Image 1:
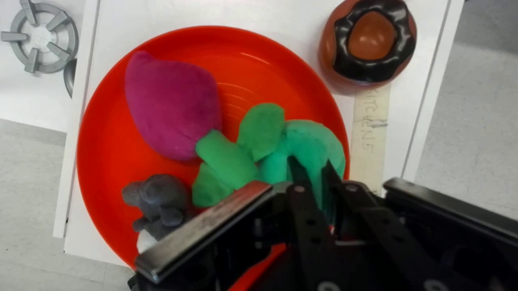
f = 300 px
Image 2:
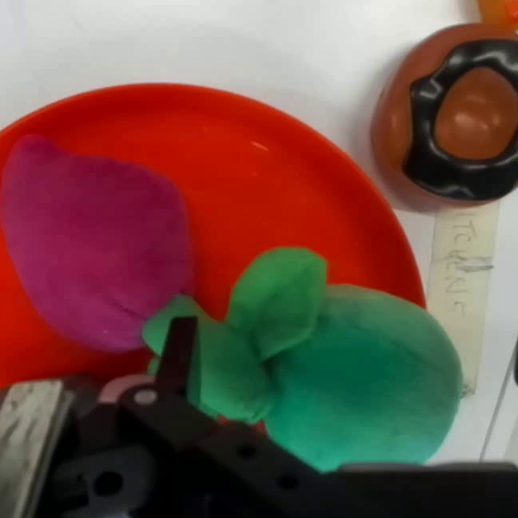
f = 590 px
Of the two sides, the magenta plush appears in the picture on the left.
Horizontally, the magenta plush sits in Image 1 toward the left.
